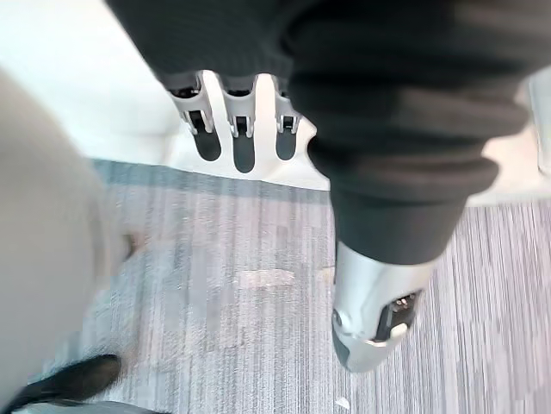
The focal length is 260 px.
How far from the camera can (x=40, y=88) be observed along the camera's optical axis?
232 mm

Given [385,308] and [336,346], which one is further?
[336,346]

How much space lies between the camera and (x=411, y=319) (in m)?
0.083

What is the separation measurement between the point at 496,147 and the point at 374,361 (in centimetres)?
63.3

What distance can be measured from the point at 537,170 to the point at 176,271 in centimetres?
89.4

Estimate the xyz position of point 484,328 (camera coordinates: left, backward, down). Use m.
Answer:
(-0.859, -1.099, 0.484)

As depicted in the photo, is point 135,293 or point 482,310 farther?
point 482,310

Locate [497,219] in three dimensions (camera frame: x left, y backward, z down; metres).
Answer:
(-1.067, -1.287, 0.028)

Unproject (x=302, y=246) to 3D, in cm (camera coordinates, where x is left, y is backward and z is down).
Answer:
(-6.0, -75.2, 9.3)

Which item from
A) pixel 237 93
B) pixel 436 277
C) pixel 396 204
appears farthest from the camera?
pixel 436 277

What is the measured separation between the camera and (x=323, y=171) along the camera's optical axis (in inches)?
2.73

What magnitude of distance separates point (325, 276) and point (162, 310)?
0.440 m

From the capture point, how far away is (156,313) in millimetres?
574

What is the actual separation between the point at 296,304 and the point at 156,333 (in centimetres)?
35.3

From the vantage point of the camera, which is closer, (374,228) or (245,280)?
(374,228)

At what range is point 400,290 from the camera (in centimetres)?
7.3

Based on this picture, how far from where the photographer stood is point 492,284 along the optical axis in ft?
3.878

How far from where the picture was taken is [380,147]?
0.057 m

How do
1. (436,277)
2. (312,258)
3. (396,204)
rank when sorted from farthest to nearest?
(436,277), (312,258), (396,204)

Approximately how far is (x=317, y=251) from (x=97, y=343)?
21.89 inches

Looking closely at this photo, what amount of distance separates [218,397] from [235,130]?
67.6 cm

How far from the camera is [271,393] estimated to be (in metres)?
0.679

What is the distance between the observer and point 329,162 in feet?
0.214
